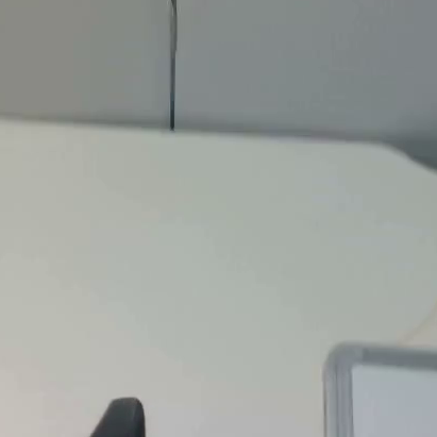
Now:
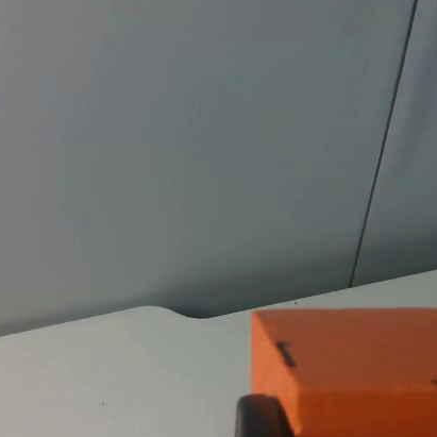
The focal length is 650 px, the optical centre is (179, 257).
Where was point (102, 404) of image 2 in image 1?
[317, 229]
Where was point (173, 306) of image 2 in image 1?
[402, 156]
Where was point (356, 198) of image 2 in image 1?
out of view
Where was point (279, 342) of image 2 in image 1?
out of view
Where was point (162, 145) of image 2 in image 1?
out of view
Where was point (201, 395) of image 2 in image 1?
[429, 250]
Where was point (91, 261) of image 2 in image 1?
[355, 70]
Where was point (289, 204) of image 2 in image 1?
out of view
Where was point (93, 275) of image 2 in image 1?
[344, 90]
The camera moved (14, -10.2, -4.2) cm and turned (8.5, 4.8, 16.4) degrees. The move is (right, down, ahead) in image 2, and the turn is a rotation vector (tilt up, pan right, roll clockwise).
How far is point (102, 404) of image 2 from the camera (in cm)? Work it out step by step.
In image 1: (317, 229)
Lens distortion: small
Without the rotation = (317, 229) rotated by (-8.5, -4.8, -16.4) degrees = (262, 294)
Parallax in x = 262 − 102 = 160 px
Pixels from centre = 262 − 179 = 83 px
Depth = (focal length × move right − pixels from centre × move ahead) / parallax = (650 × 14 − 83 × (-4.2)) / 160 = (9100 − (-348.6)) / 160 = 9448.6 / 160 = 59.1 cm
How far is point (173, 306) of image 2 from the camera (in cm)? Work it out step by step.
In image 1: (402, 156)
Lens distortion: small
Without the rotation = (402, 156) rotated by (-8.5, -4.8, -16.4) degrees = (318, 204)
Parallax in x = 318 − 173 = 145 px
Pixels from centre = 318 − 179 = 139 px
Depth = (focal length × move right − pixels from centre × move ahead) / parallax = (650 × 14 − 139 × (-4.2)) / 145 = (9100 − (-583.8)) / 145 = 9683.8 / 145 = 66.8 cm
